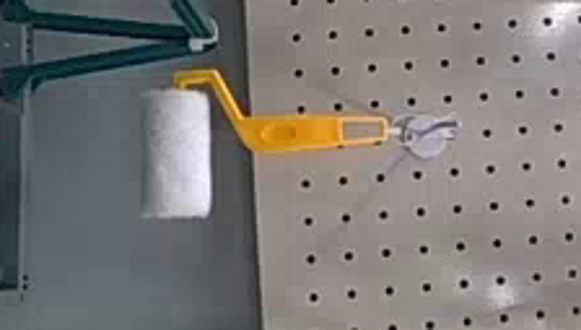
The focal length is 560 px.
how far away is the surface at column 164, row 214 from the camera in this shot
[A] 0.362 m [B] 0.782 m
A
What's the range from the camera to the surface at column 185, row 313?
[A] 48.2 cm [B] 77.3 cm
A
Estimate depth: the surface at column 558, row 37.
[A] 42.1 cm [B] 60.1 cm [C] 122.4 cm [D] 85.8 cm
A
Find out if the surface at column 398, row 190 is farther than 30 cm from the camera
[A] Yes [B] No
A
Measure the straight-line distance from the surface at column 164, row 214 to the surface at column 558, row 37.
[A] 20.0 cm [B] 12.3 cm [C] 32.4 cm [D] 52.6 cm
C
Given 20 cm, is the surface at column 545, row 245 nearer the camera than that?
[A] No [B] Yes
A
